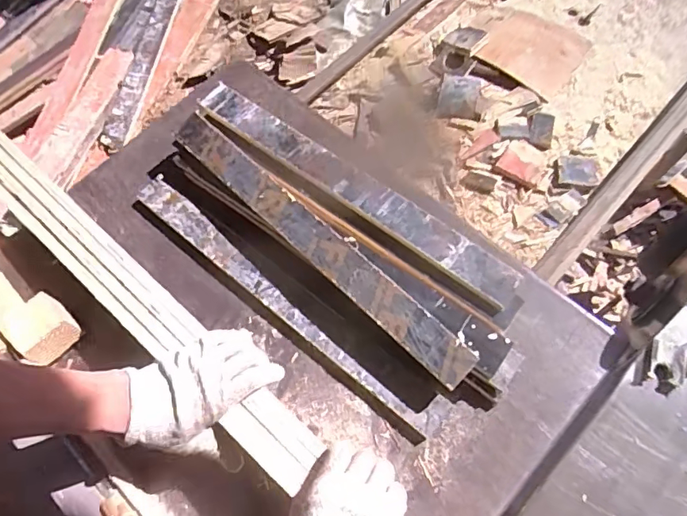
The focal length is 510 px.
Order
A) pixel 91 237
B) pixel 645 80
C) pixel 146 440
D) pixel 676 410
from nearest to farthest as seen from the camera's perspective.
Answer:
1. pixel 146 440
2. pixel 676 410
3. pixel 91 237
4. pixel 645 80

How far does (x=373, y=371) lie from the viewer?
2.012 ft

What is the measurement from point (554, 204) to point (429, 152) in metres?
0.208

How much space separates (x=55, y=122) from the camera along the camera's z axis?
1.798 metres

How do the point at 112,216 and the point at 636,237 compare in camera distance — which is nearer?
the point at 112,216

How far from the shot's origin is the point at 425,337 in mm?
585

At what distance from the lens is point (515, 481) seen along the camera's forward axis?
0.562 meters

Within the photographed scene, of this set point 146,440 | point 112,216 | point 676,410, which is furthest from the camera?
point 112,216

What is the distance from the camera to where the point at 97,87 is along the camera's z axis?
6.097 feet

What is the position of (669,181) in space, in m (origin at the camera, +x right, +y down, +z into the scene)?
(0.746, -0.175, 1.165)

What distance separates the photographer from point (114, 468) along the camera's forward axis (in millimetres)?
568

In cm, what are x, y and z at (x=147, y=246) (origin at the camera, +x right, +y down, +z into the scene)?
(-29.1, -1.7, 75.4)

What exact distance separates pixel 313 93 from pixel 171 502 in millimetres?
668

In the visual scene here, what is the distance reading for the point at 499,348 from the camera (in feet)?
1.911

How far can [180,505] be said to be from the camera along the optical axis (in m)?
0.586

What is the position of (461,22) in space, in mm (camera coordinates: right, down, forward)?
(216, -430, 931)

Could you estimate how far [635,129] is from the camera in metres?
0.818

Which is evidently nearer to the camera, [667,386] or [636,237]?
[667,386]

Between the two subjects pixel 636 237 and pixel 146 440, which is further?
pixel 636 237

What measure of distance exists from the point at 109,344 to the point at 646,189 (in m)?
1.124

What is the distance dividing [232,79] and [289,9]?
1304mm

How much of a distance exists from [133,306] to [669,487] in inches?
25.51

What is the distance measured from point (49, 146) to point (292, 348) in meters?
1.488
